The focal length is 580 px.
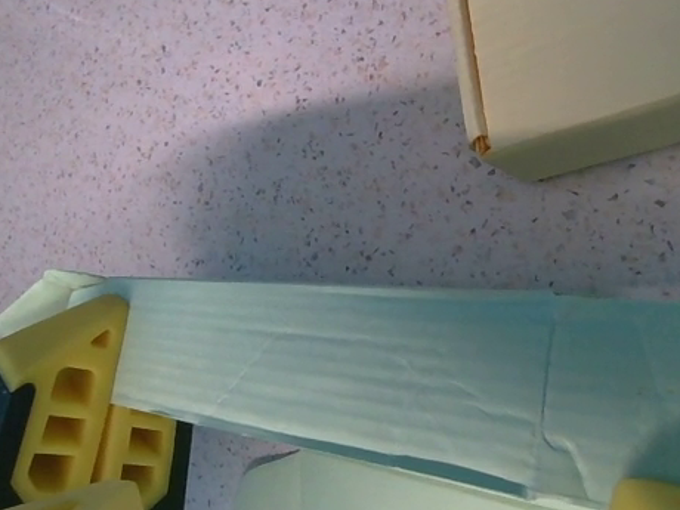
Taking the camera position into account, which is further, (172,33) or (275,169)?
(172,33)

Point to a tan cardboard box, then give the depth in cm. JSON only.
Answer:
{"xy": [630, 37], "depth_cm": 14.3}

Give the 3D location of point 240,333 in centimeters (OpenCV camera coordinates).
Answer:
(-2.5, 1.9, 14.3)

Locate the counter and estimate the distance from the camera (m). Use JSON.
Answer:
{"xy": [188, 82], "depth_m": 0.315}

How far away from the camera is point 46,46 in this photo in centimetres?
40.9

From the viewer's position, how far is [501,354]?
10.4 centimetres

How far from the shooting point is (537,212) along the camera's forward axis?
0.199 meters

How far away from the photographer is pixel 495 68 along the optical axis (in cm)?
16.5

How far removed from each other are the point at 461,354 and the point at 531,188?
0.110 m

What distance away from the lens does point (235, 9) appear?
11.58 inches

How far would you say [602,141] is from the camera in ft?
0.529

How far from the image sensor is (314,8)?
0.263 m

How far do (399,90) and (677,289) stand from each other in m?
0.126

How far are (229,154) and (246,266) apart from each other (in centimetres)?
5.7

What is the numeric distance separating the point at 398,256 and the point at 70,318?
12.1 centimetres

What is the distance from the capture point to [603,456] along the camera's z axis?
0.089 metres

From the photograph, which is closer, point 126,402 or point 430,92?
point 126,402

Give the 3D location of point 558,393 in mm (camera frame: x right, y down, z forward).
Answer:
(37, 24, 96)
